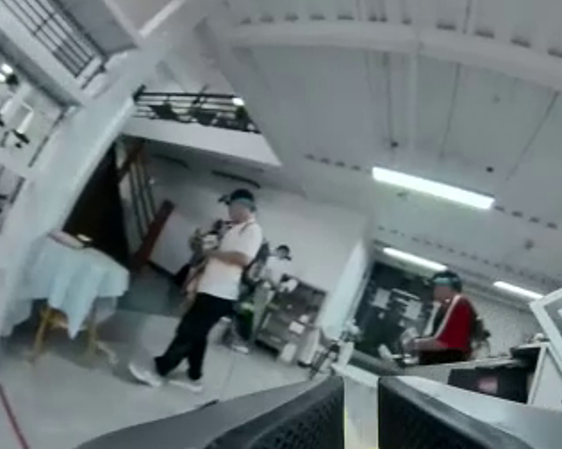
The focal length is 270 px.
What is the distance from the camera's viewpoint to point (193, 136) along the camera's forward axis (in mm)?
5240

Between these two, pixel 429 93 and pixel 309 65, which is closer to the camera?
pixel 429 93

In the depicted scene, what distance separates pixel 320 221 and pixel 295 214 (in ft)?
1.639

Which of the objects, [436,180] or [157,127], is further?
[157,127]

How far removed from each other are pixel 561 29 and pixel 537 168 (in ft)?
4.536

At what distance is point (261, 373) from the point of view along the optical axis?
314.6 centimetres

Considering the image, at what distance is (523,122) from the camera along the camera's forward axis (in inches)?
60.07

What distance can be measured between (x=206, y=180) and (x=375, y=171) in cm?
408.7

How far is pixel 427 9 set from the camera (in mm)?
1335

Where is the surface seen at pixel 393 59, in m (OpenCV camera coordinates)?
(0.808, -1.332, 1.843)

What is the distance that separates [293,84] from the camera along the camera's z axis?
2.754 m

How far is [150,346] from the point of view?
2360 mm

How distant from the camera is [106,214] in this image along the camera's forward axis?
15.492 feet

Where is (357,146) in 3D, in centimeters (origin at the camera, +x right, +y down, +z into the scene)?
(90.3, -96.9, 317.0)

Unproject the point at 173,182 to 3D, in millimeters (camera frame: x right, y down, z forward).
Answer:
(-2353, -919, 6024)

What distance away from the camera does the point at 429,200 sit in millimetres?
3313

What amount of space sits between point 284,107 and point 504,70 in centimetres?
241.8

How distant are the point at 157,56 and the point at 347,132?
6.709 feet

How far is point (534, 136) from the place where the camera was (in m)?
1.552

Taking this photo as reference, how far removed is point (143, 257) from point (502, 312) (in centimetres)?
727.2

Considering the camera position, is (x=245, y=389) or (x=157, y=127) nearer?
(x=245, y=389)

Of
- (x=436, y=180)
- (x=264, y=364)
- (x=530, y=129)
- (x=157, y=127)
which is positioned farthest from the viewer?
(x=157, y=127)

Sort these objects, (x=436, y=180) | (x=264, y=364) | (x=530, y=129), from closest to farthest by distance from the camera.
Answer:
(x=530, y=129)
(x=436, y=180)
(x=264, y=364)
